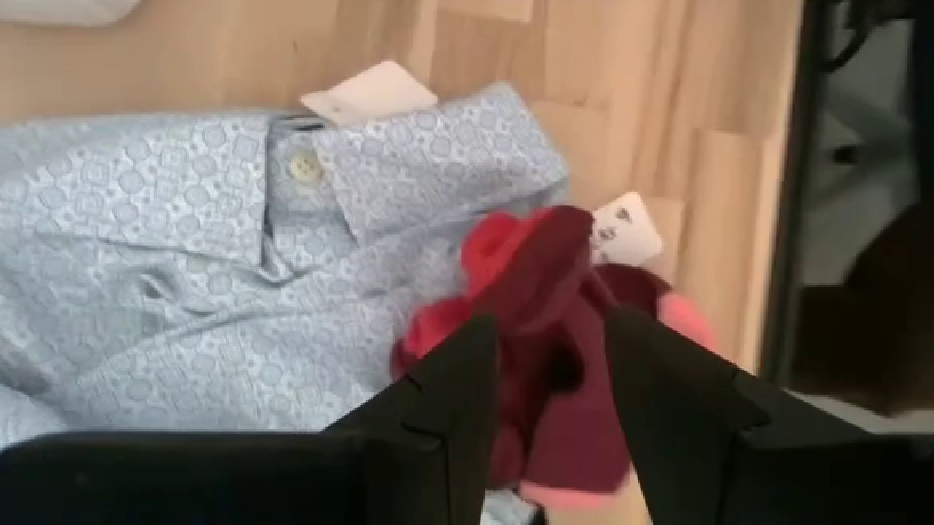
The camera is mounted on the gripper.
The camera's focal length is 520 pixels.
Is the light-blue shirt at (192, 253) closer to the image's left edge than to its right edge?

Yes

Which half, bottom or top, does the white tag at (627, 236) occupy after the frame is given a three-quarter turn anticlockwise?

Bottom

